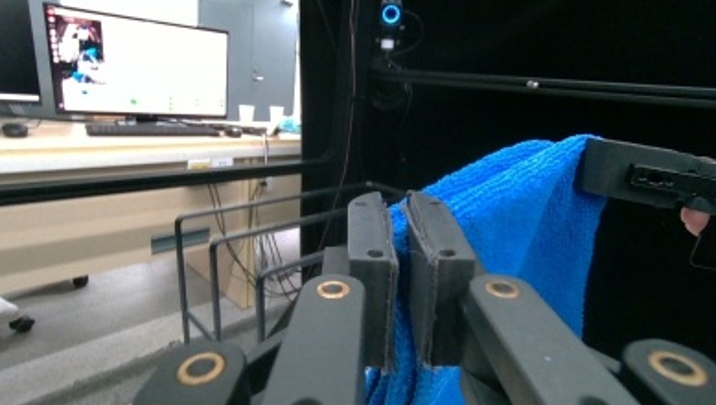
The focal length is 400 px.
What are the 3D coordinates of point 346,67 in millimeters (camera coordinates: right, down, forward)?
(-37, -455, 1340)

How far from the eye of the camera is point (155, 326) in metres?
1.528

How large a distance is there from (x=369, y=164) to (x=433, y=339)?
1.449 m

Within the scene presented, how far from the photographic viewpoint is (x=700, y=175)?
0.533ft

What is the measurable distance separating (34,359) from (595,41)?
1.919 metres

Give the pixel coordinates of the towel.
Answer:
[514,223]

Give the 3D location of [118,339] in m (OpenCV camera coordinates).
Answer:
(-0.877, 0.503, 1.436)

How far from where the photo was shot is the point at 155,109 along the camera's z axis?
60.60 inches

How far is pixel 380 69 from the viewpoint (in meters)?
1.378

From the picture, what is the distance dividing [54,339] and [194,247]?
58.2 cm

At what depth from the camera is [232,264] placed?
1.684 m

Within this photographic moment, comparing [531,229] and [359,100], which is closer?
[531,229]

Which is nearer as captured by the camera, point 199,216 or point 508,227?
point 508,227

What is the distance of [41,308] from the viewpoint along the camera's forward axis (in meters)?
1.549

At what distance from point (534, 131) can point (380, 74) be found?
0.549 metres

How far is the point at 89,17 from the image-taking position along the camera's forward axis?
1.336 m

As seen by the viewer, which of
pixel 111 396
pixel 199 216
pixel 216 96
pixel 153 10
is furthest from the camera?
pixel 153 10

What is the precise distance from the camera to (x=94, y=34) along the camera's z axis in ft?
4.455
